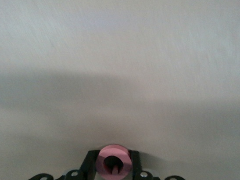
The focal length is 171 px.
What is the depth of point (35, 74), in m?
0.147
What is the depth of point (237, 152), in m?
0.153
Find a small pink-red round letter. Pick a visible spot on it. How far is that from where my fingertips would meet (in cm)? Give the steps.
Where the fingertips would meet: pixel (113, 166), depth: about 16.4 cm
Small pink-red round letter: pixel (114, 151), depth: about 14.5 cm
Ahead = object depth - fingertip depth = 14.5 - 16.4 = -1.9 cm
Right of the fingertips: about 0.2 cm
Down from the fingertips: about -2.0 cm
Straight-line distance = sqrt(ahead^2 + right^2 + down^2) = sqrt((-1.9)^2 + 0.2^2 + (-2.0)^2) = 2.8 cm
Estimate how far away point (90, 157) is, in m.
0.146
